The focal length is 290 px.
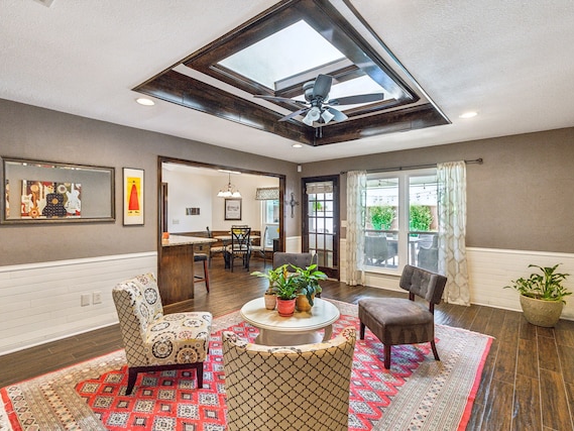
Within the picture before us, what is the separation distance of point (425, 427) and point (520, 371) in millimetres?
1272

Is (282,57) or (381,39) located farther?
(282,57)

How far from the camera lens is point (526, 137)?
3.99m

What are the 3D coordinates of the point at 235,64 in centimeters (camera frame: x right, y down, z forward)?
(-46, -137, 262)

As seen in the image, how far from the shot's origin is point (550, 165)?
12.6 feet

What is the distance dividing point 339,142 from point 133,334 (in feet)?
11.9

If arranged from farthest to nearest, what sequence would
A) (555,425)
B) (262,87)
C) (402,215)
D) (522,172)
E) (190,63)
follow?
(402,215) > (522,172) > (262,87) > (190,63) > (555,425)

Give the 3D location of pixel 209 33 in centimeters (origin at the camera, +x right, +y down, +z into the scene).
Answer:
(-50, -116, 185)

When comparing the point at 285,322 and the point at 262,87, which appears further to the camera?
the point at 262,87

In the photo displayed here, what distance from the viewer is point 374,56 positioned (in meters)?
2.15

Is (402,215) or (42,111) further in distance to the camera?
(402,215)

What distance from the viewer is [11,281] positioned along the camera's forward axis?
289cm

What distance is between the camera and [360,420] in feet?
6.29

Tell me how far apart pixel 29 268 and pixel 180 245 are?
5.52 ft

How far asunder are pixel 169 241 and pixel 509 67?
4293mm

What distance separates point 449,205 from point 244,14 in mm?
4073

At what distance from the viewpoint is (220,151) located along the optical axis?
15.5ft

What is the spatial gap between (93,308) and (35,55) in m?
2.66

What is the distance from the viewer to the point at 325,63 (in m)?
2.61

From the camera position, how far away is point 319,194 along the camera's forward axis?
20.3ft

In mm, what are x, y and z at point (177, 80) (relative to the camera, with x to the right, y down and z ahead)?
(-1058, -1302, 2795)

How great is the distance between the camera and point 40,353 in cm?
283

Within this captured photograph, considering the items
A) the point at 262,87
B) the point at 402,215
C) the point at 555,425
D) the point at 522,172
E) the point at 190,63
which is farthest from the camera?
the point at 402,215
